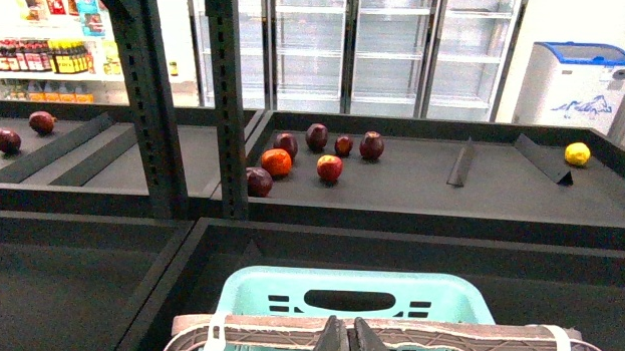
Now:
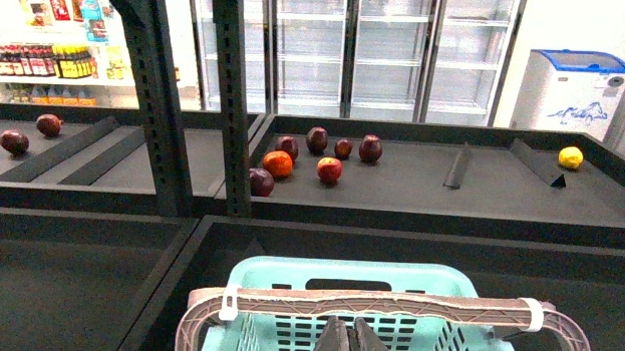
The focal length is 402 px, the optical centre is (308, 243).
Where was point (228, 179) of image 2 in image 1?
[223, 180]
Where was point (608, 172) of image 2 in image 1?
[616, 169]
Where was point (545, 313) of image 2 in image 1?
[572, 344]
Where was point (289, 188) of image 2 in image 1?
[288, 187]
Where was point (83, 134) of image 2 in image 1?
[76, 132]
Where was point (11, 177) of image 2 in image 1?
[1, 177]
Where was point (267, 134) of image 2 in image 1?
[265, 131]
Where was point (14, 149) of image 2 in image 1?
[6, 148]
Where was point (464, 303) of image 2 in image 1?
[481, 332]
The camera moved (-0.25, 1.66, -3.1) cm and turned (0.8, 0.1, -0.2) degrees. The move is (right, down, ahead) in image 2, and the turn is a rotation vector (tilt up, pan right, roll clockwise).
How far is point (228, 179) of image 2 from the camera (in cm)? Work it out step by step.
Match in image 1: (223, 180)
Lens distortion: small
With the camera's turn undone = (223, 180) rotated by (-0.8, -0.1, 0.2) degrees = (223, 185)
Shift in y = 185 - 179 = 6 px, too small to triangulate
Estimated depth ≈ 79.9 cm
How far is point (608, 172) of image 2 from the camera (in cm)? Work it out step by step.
Match in image 1: (616, 169)
Lens distortion: small
With the camera's turn undone = (616, 169) rotated by (-0.8, -0.1, 0.2) degrees = (614, 176)
Shift in x = 614 - 608 = 6 px, too small to triangulate
Estimated depth ≈ 128.8 cm
